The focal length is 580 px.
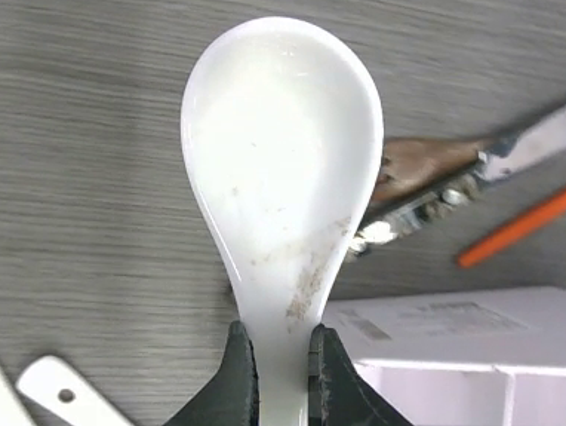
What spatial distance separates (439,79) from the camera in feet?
0.822

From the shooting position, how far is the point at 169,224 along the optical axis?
9.01 inches

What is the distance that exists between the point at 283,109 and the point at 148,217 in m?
0.107

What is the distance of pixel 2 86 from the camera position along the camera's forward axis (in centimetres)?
20.9

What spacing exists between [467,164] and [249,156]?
14.4cm

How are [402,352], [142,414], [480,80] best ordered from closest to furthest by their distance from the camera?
[402,352], [142,414], [480,80]

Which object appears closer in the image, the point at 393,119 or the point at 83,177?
the point at 83,177

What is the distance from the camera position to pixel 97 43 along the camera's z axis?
215 millimetres

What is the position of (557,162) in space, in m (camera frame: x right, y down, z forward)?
(0.129, -0.024, 0.271)

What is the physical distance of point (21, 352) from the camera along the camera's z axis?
22.0 centimetres

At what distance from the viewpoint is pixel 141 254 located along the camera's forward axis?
227 millimetres

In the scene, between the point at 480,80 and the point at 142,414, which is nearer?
the point at 142,414

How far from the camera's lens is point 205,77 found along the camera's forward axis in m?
0.136

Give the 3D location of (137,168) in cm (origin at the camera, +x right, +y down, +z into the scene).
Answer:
(-5.5, -1.6, 22.3)

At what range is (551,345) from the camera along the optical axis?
18.8 cm

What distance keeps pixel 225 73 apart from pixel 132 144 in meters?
0.097

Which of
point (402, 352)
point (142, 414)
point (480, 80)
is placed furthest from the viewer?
point (480, 80)

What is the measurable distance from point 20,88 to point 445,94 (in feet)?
0.548

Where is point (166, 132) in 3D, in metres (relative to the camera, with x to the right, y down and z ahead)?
(-0.044, -0.030, 0.225)

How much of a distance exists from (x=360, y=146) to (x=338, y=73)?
0.017m

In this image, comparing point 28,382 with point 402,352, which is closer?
point 402,352

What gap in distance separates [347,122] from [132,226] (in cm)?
11.6

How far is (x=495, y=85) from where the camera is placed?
25.8cm
